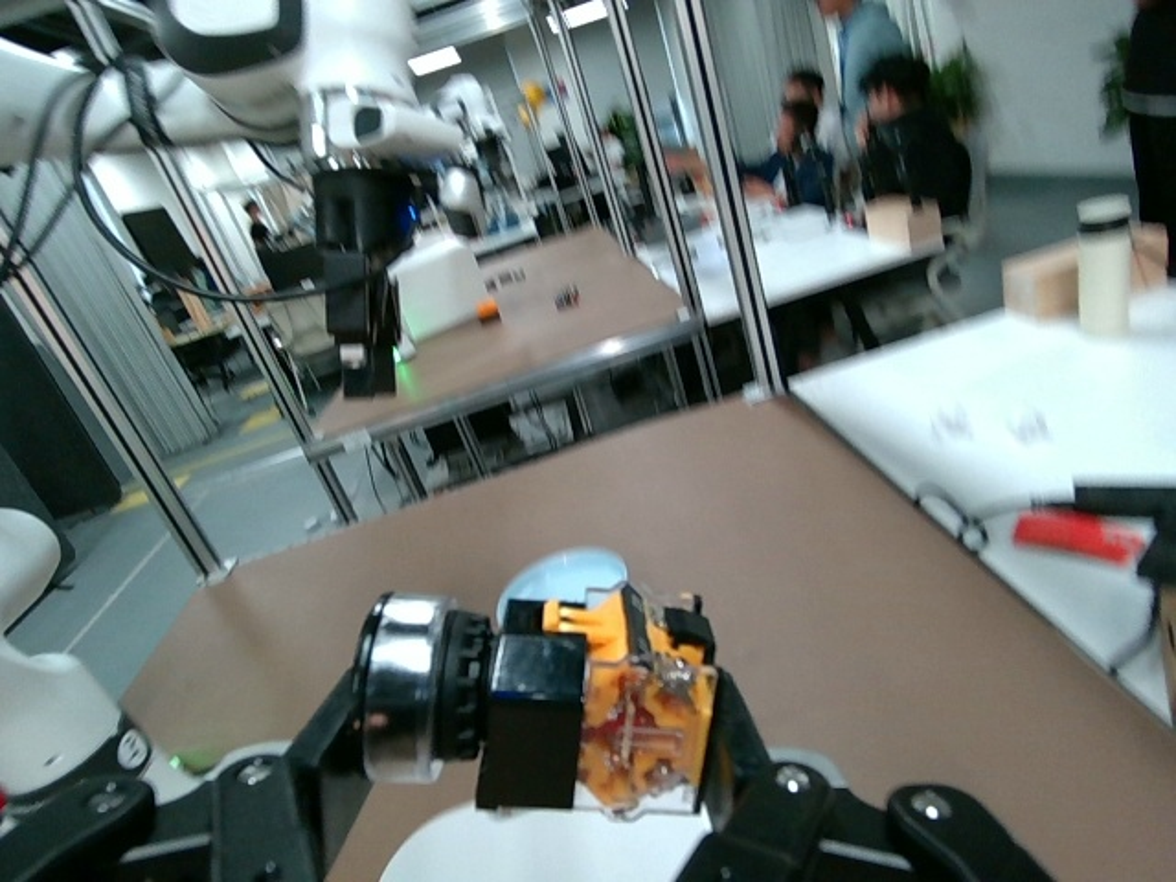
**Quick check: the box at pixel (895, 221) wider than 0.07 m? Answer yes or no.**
Yes.

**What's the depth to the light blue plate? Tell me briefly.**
About 0.99 m.

